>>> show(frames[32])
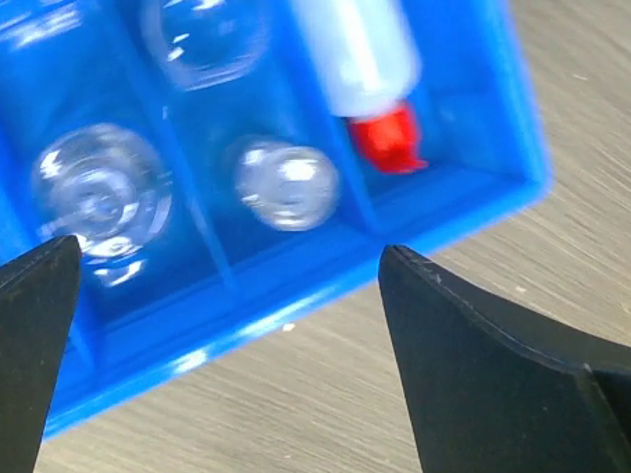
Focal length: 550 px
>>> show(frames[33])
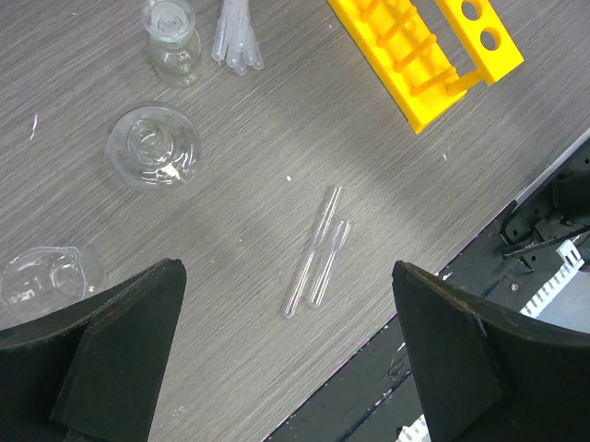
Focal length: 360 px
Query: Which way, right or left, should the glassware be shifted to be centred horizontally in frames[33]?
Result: Right
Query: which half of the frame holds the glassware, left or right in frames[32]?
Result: Left
